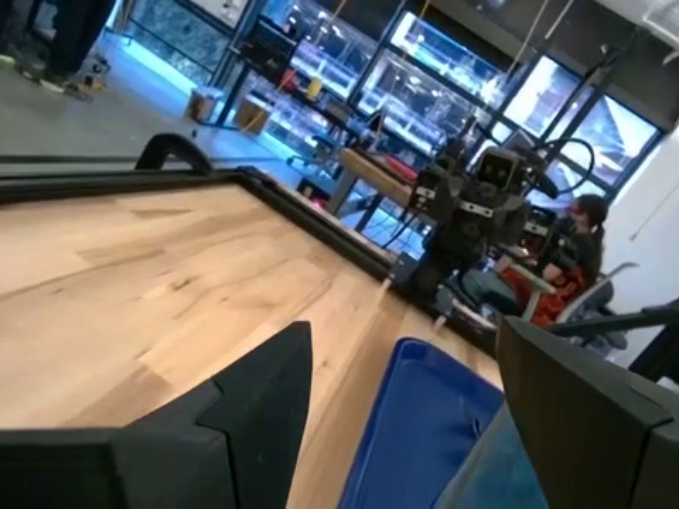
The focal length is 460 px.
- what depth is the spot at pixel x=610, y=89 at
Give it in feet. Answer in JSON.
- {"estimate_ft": 13.4}
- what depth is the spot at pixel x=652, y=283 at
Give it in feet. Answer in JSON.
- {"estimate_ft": 12.9}
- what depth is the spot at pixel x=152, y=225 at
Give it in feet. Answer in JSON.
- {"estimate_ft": 1.7}
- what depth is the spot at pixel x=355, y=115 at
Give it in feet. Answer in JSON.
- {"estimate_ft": 14.5}
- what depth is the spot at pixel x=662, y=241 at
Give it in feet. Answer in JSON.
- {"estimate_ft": 12.8}
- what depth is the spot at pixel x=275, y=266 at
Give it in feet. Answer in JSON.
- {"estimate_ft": 2.0}
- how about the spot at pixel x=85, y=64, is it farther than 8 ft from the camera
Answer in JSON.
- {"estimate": true}
